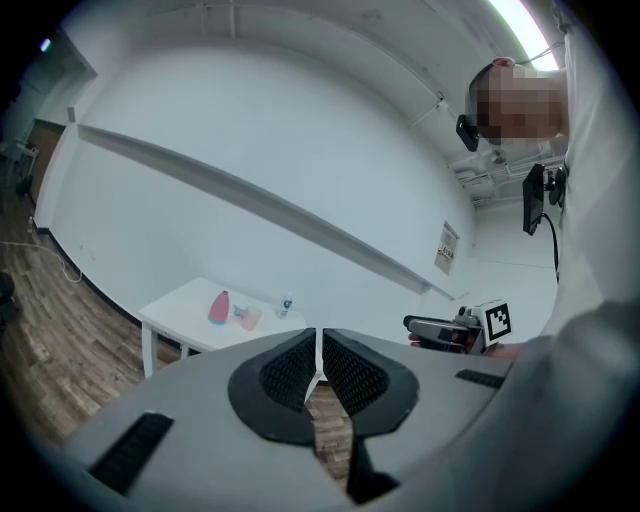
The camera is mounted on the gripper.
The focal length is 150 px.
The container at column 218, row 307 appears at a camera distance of 56.0 cm.
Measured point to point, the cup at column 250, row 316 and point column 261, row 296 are 46.3 cm apart.
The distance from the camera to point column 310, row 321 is 120.5 cm.
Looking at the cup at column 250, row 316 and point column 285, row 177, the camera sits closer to the cup at column 250, row 316.
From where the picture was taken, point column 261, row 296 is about 107.8 cm away.
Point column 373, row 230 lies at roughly 116.4 cm from the camera.
